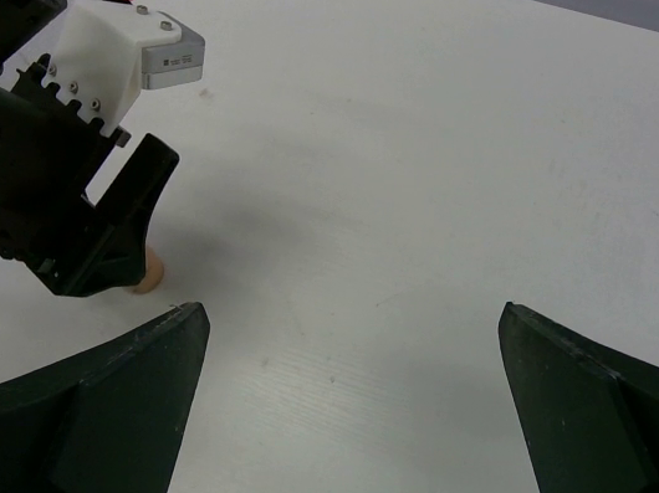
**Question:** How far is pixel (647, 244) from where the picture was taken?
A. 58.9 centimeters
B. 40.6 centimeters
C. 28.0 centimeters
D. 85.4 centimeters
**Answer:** B. 40.6 centimeters

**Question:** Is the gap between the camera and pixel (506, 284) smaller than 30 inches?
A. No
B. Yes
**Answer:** B. Yes

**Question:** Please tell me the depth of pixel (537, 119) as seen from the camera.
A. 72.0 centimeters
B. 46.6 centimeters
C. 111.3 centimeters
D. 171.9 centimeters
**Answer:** B. 46.6 centimeters

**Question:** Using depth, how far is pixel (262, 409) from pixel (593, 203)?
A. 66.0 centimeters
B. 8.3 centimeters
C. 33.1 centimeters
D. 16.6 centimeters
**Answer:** C. 33.1 centimeters

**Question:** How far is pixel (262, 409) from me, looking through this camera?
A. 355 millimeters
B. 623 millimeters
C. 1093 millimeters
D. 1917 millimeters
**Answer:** A. 355 millimeters

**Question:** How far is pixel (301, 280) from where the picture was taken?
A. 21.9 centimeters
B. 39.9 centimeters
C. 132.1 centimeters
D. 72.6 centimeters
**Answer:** B. 39.9 centimeters

